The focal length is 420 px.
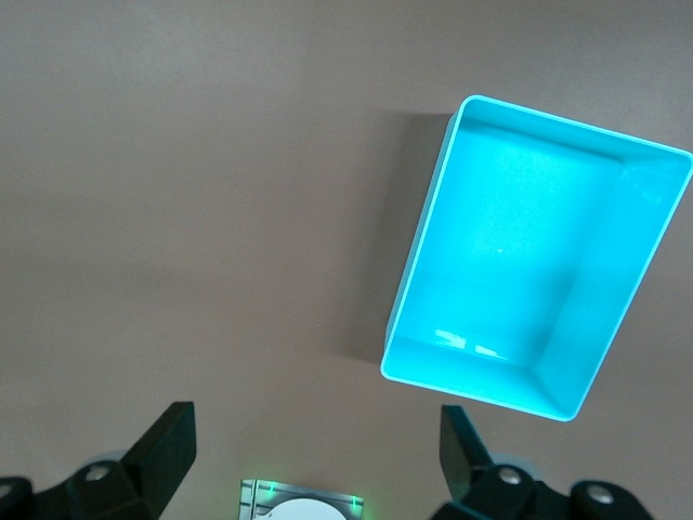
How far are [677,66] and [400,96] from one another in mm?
314

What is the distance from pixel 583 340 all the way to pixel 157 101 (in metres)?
0.58

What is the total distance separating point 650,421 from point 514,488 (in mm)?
659

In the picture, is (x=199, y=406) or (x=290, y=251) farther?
(x=199, y=406)

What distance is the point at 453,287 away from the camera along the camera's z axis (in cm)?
55.5

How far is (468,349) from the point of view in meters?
0.58

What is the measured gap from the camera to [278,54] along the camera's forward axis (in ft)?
1.60

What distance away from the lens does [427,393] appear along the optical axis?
0.60 metres

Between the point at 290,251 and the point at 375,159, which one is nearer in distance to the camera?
the point at 375,159

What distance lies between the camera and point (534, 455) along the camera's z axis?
0.62m

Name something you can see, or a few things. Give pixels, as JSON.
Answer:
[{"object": "empty bin", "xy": [417, 277]}]

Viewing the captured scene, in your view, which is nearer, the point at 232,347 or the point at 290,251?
the point at 290,251

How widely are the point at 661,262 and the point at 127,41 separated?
0.71m

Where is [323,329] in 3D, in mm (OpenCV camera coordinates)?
(-36, 94, 582)

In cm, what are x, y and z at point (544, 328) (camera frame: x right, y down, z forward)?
(26.3, 9.1, 56.2)

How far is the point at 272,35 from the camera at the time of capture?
482mm

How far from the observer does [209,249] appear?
0.56 meters

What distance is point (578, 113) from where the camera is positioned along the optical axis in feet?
1.61
